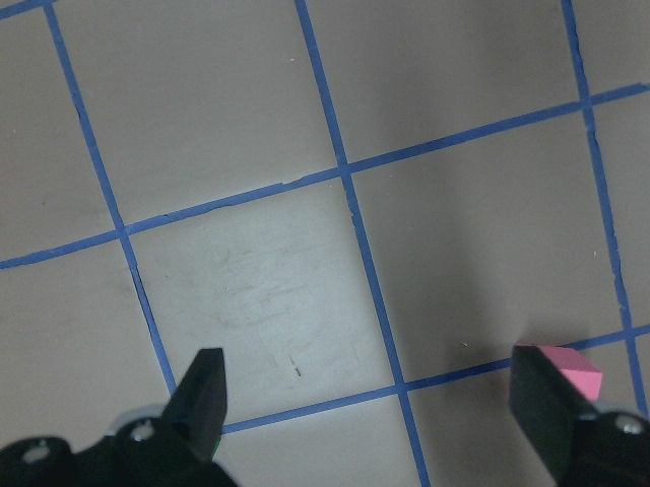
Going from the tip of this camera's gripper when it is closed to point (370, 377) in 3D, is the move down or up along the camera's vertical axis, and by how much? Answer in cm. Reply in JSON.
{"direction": "down", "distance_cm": 10.5}

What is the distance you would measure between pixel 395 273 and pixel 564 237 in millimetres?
170

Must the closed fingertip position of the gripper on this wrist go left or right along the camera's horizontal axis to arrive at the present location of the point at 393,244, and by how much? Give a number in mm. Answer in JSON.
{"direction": "right", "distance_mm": 49}

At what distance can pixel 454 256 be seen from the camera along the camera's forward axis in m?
0.478

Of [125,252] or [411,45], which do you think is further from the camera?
[125,252]

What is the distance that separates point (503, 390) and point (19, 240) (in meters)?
0.528

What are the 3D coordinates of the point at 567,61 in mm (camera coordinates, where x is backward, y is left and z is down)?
(-447, -221, -171)

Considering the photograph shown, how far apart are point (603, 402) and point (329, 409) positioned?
11.30 inches

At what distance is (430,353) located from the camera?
1.621 feet

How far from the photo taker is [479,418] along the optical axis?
1.649ft

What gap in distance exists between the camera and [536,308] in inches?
19.00

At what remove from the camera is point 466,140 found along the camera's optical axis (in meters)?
0.461

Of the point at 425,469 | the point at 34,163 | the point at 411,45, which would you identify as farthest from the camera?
the point at 425,469

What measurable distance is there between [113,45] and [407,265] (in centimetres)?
36.2

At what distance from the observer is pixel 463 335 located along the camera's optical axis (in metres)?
0.490

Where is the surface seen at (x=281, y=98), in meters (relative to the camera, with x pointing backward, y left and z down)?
(-0.463, 0.050, -0.140)

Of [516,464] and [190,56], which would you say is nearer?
[190,56]

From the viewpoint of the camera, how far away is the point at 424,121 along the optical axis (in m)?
0.460

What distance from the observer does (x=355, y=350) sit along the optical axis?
497 mm

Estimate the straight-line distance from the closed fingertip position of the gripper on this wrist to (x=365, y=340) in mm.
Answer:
343

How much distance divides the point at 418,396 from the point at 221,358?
1.322 ft

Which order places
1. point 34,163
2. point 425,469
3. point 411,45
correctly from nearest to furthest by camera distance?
1. point 411,45
2. point 34,163
3. point 425,469

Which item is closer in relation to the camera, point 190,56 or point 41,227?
point 190,56

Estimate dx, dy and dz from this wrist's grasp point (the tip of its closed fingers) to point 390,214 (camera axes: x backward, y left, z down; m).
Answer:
(-0.316, -0.046, -0.066)

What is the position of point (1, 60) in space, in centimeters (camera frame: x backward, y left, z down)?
(-46.7, 32.8, -18.0)

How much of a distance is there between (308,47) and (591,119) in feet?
0.918

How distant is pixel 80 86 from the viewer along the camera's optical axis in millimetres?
468
